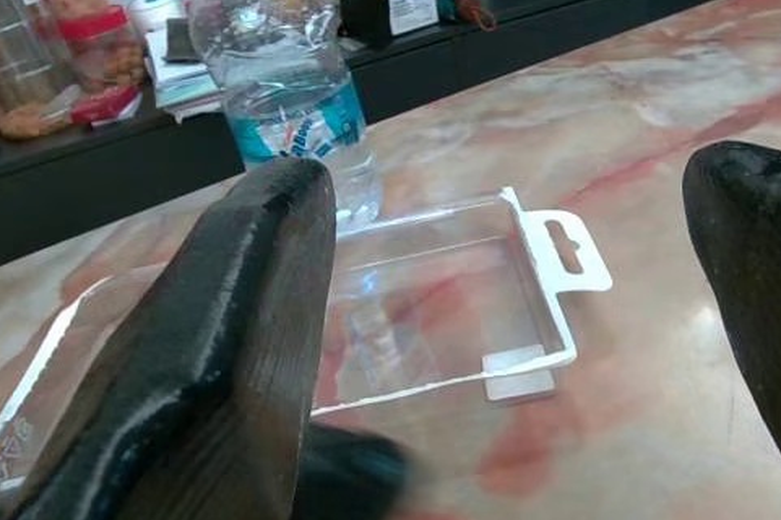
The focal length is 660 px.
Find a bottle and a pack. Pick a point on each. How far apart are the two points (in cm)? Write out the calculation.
Bottle: at (286, 62), depth ≈ 23.4 cm
Pack: at (406, 316), depth ≈ 22.9 cm
Gap across the image ≈ 10.0 cm
Depth gap = 23.4 - 22.9 = 0.5 cm
Distance = √(gap across the image² + depth gap²) = √(10.0² + 0.5²) = 10.0 cm
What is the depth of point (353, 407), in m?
0.198
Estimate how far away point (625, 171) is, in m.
0.284
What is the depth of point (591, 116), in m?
0.336
